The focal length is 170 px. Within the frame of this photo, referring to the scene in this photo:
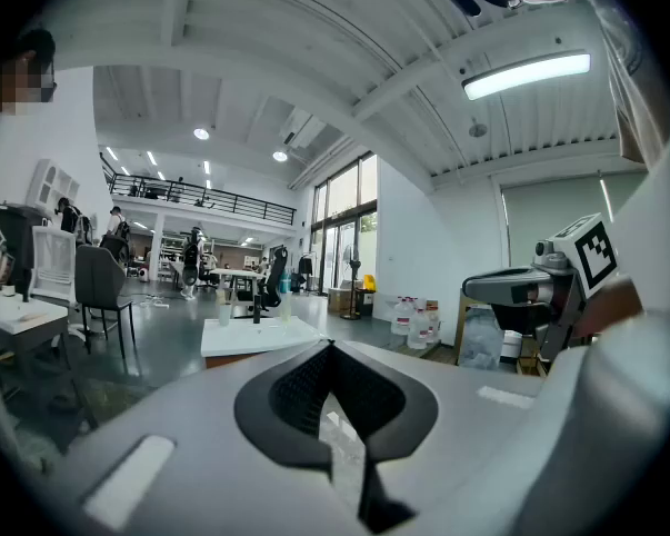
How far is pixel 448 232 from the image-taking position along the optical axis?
2.473m

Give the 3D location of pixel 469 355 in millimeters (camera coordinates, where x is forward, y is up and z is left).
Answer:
(1651, -1086, -1668)

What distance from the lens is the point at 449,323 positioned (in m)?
2.364

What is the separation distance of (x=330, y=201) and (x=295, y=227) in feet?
6.686

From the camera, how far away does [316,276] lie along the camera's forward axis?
5.888 m

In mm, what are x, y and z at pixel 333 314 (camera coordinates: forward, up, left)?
(3358, -939, 19)

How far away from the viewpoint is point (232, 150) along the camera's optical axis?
16.589ft

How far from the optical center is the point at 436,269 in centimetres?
262.1

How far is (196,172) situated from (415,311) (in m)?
9.028

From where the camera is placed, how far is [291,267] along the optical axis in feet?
22.106

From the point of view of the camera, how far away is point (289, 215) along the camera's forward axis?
702.8 centimetres

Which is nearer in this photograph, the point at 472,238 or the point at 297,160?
the point at 472,238

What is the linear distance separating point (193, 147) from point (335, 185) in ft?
18.657

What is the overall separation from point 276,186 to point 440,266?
6857 mm

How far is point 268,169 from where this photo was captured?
19.804ft

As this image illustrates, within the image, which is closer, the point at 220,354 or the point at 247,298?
the point at 220,354

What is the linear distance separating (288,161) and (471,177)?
6456 millimetres

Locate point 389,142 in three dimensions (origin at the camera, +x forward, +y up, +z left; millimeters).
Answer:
(1748, 1544, -686)

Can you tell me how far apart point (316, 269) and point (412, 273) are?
3.627 m

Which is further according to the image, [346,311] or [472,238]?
[346,311]

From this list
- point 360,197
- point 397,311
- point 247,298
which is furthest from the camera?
point 360,197

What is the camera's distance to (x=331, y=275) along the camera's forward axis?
17.342 ft

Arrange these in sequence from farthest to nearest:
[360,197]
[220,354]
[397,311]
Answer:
[360,197], [397,311], [220,354]
